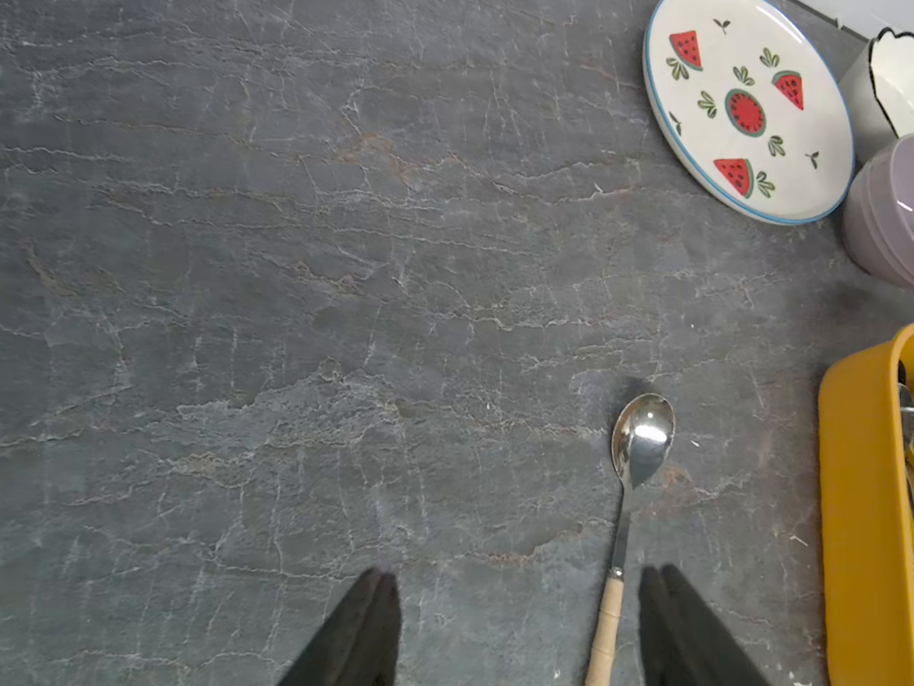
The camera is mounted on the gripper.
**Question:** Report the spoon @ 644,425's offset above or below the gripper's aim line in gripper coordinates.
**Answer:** 12.1 centimetres down

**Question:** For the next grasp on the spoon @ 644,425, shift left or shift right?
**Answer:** right

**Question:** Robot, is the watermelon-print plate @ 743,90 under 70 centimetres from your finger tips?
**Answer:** yes

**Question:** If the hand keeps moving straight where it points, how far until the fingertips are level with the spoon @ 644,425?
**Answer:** 18.5 centimetres

